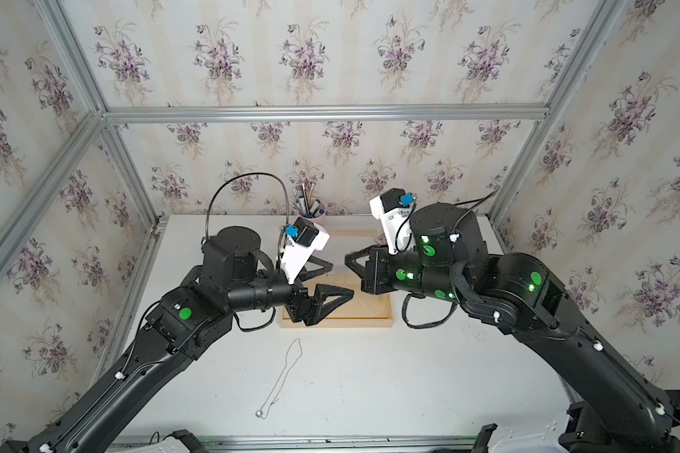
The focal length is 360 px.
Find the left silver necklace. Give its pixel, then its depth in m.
(294, 352), 0.923 m
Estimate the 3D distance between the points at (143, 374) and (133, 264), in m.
0.84
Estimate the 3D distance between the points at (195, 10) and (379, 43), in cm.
43.3
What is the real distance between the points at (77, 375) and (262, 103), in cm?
83.1
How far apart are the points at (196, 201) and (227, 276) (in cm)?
83.3
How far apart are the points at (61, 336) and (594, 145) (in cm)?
132.5
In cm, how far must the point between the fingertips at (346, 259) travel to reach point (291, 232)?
13.2
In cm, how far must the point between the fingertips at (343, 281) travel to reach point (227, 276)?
20.7
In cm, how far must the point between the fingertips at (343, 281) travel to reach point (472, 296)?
22.9
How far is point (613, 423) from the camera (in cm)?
40.3
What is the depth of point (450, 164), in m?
1.14
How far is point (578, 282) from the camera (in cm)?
91.4
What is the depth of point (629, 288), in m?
0.77
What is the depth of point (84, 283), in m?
0.91
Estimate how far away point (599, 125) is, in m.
0.84
